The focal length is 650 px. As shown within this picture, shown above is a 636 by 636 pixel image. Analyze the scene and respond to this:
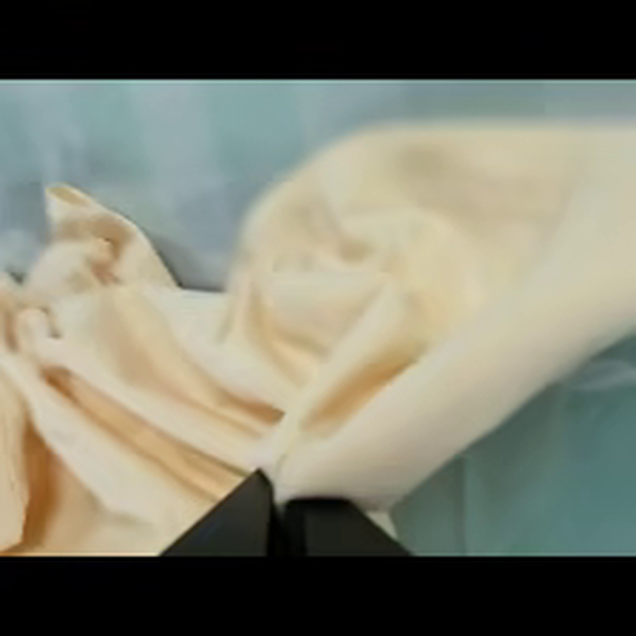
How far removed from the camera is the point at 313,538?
0.14 metres

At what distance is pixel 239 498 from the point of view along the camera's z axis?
0.16 meters

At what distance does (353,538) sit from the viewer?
5.43 inches
